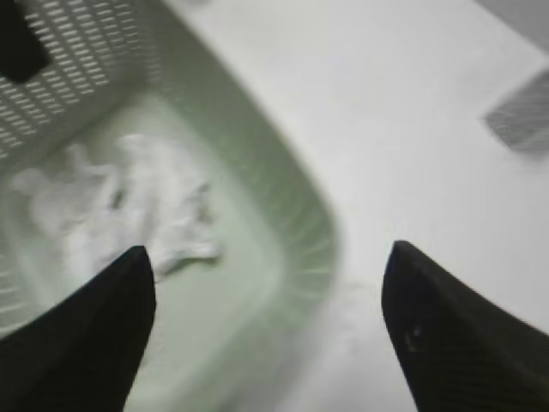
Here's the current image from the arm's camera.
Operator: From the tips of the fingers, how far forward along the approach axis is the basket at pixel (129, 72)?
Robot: 261 mm
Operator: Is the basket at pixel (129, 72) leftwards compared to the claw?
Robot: yes
